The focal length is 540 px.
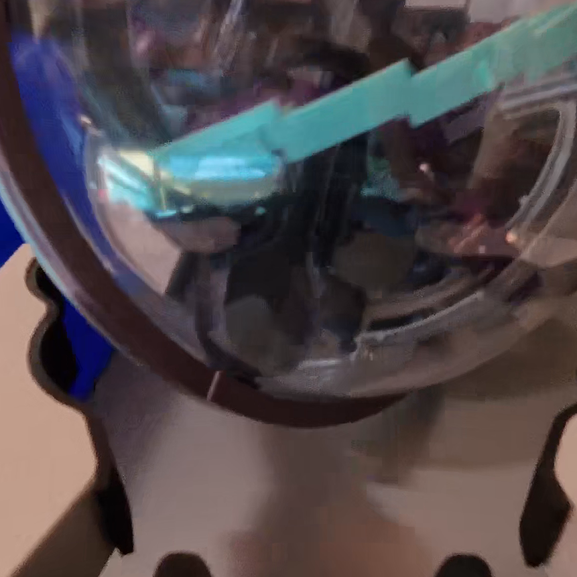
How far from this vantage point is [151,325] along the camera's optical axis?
4.00 inches

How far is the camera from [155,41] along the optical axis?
0.290 ft

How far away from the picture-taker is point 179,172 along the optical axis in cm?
9.0

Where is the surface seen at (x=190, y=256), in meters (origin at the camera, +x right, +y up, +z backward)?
(-0.016, 0.006, -0.095)

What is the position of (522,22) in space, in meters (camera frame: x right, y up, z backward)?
(0.040, 0.045, -0.089)

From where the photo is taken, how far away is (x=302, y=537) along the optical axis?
0.16 m

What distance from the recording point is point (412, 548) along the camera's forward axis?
14.9 centimetres

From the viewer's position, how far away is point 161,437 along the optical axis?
0.20 m

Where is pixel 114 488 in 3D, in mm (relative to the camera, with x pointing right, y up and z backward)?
(-23, -27, -75)

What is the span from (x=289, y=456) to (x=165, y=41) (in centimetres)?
13.1

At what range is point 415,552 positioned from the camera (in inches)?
5.85

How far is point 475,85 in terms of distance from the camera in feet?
0.28

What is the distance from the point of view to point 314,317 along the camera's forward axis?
99 millimetres
